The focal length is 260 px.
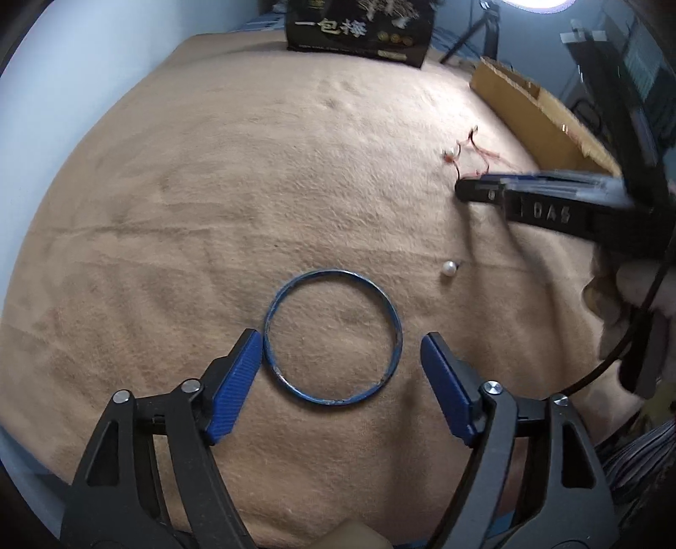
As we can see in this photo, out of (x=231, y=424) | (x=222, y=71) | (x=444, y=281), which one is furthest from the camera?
(x=222, y=71)

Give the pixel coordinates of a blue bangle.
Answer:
[333,338]

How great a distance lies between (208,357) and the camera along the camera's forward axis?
0.11 meters

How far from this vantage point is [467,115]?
0.25 meters

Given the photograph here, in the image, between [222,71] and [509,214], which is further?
[222,71]

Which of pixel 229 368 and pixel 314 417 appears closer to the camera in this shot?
pixel 229 368

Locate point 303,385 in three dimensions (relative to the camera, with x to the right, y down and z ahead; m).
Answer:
(-0.017, 0.055, 0.112)

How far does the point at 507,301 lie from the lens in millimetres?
142

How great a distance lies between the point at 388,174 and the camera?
0.18 m

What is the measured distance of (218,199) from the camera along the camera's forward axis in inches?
6.02

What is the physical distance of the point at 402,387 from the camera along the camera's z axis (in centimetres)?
11.6

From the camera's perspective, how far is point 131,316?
0.11 meters

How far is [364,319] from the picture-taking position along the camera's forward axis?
0.13 metres

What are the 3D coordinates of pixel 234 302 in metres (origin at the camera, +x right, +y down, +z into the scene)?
(-0.054, 0.018, 0.126)

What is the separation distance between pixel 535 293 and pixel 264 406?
18.6 centimetres

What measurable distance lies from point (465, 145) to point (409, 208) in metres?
0.12

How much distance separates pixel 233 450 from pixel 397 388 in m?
0.09

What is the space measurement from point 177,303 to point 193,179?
0.304 ft
